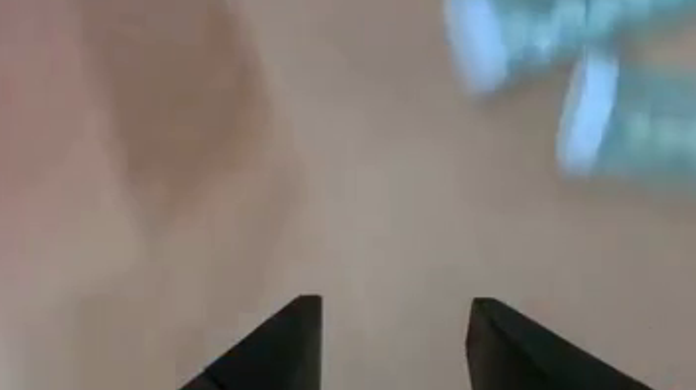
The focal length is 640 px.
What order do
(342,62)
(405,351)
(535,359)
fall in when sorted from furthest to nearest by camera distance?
(342,62), (405,351), (535,359)

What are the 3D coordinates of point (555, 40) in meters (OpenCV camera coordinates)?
(0.053, -0.039, 0.165)

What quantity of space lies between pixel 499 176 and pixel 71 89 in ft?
0.424

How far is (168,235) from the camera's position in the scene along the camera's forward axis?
17.9cm

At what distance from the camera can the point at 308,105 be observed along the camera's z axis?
7.12 inches

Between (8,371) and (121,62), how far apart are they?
0.096m

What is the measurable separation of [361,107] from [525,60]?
45 millimetres

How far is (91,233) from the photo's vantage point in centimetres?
18.3

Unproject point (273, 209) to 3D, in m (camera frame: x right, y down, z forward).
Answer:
(-0.021, 0.004, 0.176)

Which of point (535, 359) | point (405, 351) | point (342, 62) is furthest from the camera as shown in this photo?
point (342, 62)

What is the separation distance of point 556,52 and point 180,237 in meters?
0.113

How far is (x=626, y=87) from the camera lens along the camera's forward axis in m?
0.163

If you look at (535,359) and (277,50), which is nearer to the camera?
(535,359)

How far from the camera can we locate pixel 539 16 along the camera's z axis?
163 millimetres

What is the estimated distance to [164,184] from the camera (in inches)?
7.20

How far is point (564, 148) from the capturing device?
16.4cm

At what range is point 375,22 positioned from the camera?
7.20 inches

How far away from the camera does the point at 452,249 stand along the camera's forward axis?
0.165 meters

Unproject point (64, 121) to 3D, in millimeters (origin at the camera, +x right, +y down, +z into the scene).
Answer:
(-86, -22, 192)

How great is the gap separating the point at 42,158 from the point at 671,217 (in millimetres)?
176

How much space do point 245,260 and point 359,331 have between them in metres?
0.037

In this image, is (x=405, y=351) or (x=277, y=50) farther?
(x=277, y=50)

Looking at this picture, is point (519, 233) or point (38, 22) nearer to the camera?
point (519, 233)
